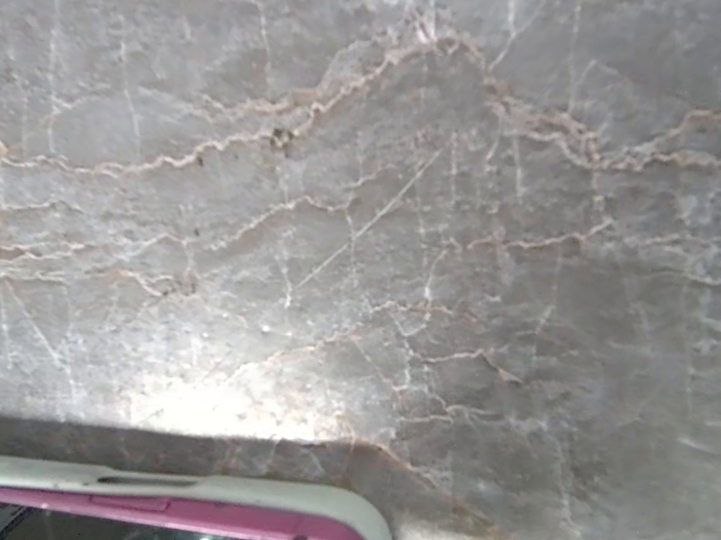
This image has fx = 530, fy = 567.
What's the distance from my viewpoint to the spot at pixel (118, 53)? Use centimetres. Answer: Depth: 10.3 centimetres.
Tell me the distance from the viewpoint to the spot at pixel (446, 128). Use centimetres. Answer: 9.5 centimetres or so.
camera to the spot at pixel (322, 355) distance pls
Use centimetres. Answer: About 10.6 centimetres from the camera.
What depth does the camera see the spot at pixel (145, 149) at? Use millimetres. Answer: The spot at pixel (145, 149) sits about 105 millimetres away.
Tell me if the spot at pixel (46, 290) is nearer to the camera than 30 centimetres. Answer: Yes
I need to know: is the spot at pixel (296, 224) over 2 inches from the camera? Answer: Yes
